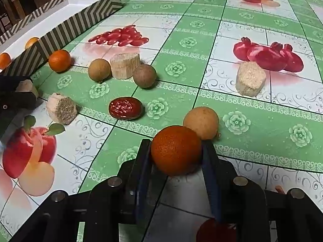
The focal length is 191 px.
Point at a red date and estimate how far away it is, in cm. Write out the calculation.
Location: (126, 108)
Opposite edges: (108, 108), (144, 108)
Apparent size = 144 − 108 = 36 px
Real size ≈ 3.0 cm
Depth = focal length × real size / apparent size = 191 × 3.0 / 36 = 15.9 cm
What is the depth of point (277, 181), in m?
0.109
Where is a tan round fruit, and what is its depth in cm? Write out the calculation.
Location: (200, 122)
Opposite edges: (189, 111), (219, 133)
Apparent size = √((219 − 189)² + (133 − 111)²) = 37 px
Real size ≈ 2.6 cm
Depth = focal length × real size / apparent size = 191 × 2.6 / 37 = 13.4 cm
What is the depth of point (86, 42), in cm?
25.2
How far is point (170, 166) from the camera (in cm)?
10.3
